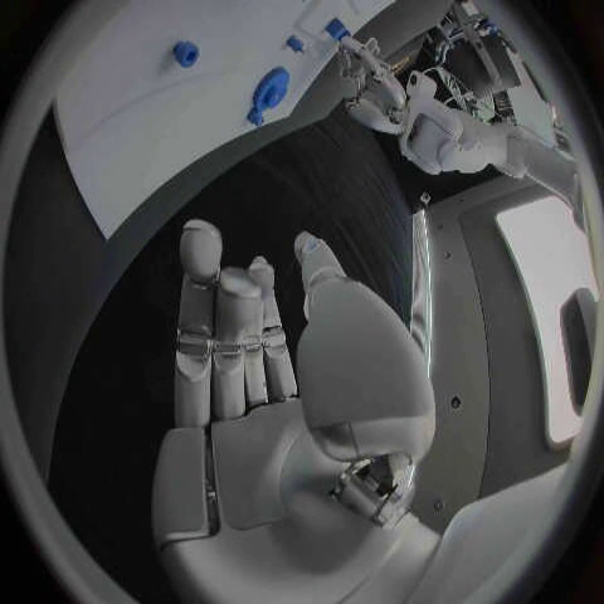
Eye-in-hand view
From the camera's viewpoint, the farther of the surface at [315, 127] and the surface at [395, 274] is the surface at [395, 274].
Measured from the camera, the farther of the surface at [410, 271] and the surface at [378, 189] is the surface at [410, 271].
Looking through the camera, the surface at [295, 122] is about 40.6 centimetres away.
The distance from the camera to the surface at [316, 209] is 92.0 centimetres.
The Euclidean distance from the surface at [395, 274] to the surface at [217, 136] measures 178.4 centimetres.
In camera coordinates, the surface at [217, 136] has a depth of 17.4 centimetres.
